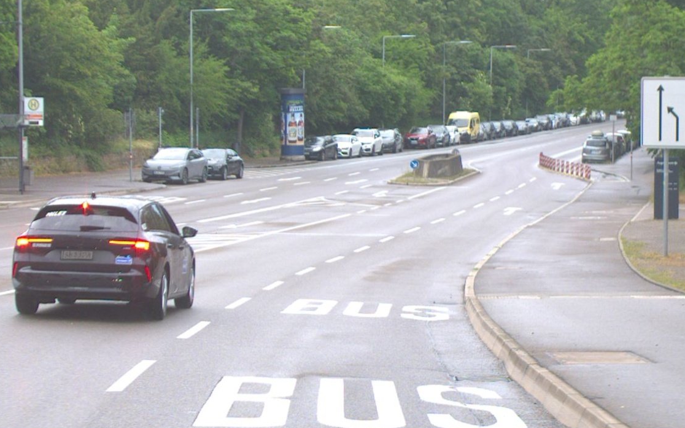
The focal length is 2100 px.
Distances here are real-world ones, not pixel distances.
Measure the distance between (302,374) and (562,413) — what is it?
10.8 feet

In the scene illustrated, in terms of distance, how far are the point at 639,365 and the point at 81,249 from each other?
26.2 feet

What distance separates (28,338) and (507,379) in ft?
16.2

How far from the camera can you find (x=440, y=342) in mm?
22521

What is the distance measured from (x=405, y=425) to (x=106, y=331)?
8.84 m

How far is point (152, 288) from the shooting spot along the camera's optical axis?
2351cm

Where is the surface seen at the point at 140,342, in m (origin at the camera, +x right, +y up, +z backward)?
(-1.96, -1.24, -20.36)

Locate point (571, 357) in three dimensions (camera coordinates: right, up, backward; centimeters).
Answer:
(197, -123, -1815)

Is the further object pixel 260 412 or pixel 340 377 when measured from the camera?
pixel 340 377

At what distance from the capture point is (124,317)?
2407cm

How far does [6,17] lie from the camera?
7702 cm

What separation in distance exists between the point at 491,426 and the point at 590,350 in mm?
5073

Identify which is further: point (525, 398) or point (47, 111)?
point (47, 111)

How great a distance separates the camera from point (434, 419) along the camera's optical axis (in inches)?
568

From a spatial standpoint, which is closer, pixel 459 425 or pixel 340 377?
pixel 459 425

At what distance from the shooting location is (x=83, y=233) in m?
23.2

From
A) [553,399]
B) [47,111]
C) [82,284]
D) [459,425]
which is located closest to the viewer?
[459,425]

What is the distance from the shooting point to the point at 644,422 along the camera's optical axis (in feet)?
42.4

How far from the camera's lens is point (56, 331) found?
2152cm

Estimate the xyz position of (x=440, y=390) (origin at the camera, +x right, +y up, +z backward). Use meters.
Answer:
(0.78, -1.40, -16.85)

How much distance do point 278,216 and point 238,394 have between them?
50311mm

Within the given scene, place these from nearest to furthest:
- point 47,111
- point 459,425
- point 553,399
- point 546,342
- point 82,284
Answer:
point 459,425 → point 553,399 → point 546,342 → point 82,284 → point 47,111

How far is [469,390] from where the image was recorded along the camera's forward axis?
56.0 feet
